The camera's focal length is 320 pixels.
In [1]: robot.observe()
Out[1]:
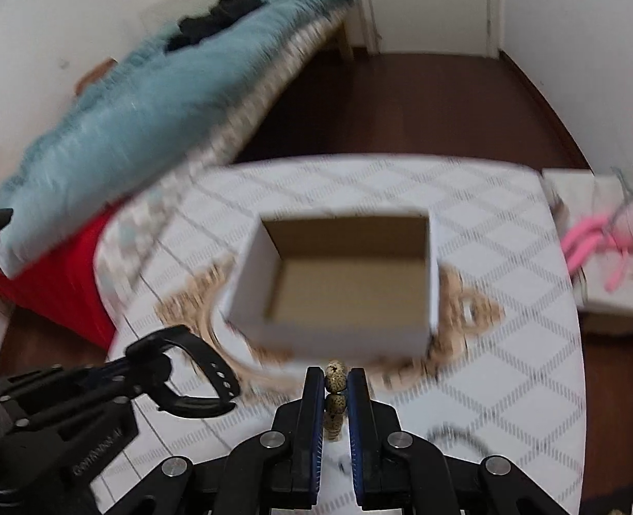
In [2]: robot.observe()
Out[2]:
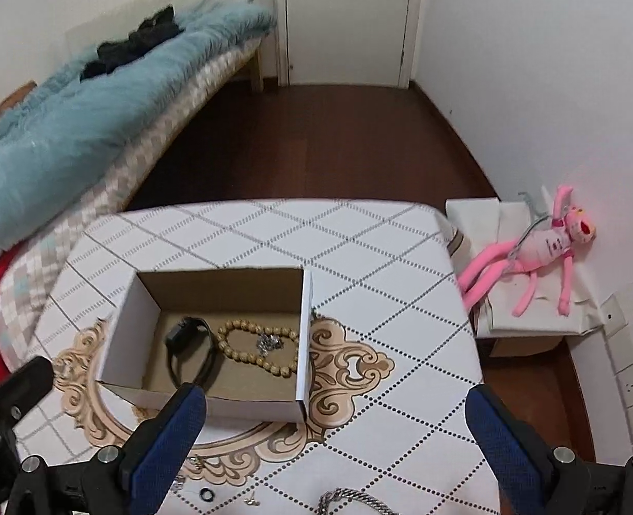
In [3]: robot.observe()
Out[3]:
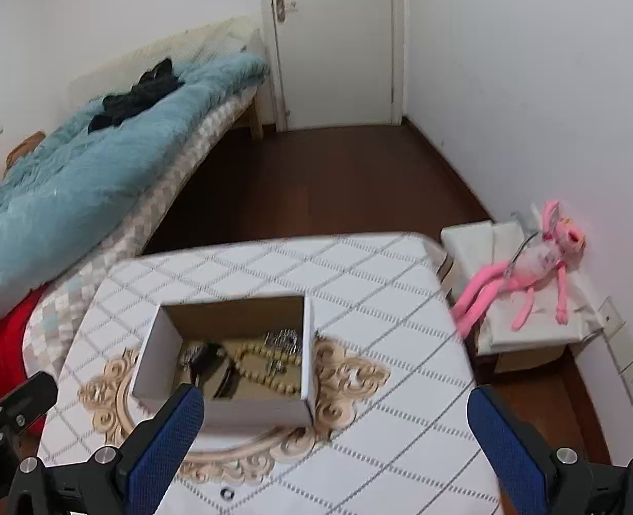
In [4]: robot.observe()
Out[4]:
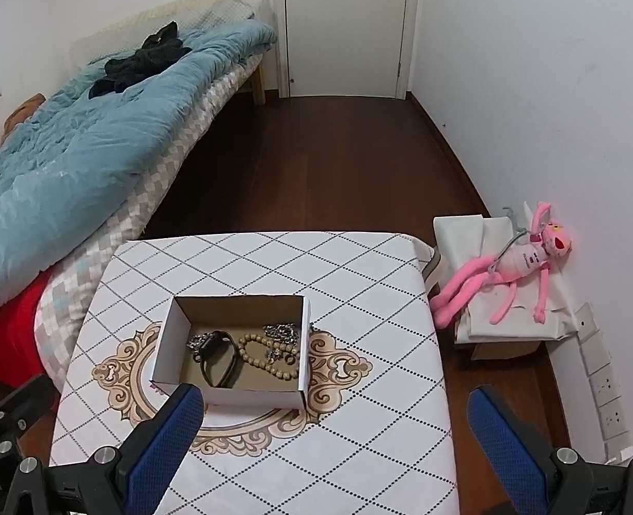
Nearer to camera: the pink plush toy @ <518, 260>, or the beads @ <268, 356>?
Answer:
It's the beads.
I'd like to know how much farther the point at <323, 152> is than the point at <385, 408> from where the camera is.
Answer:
Something like 123.7 centimeters.
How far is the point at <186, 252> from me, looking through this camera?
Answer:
I'd say 52.5 centimeters.
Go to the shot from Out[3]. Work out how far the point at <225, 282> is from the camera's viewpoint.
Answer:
The point at <225, 282> sits about 45.1 centimeters away.
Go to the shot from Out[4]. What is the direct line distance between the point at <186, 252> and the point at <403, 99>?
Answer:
approx 220.2 centimeters
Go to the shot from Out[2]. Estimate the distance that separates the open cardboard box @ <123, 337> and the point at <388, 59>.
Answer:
Around 227.5 centimeters, point to point.
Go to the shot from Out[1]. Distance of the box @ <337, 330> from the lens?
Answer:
Estimated at 24.2 centimeters.
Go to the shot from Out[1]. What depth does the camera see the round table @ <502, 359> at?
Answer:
Looks like 24.8 centimeters.
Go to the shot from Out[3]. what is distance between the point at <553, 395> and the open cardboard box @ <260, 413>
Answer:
They're about 82.2 centimeters apart.
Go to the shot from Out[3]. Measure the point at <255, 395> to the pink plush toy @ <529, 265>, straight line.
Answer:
roughly 71.6 centimeters
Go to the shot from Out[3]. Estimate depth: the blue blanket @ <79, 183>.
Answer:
50.8 centimeters from the camera.
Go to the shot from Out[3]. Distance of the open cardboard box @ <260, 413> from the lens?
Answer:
Its depth is about 25.8 centimeters.
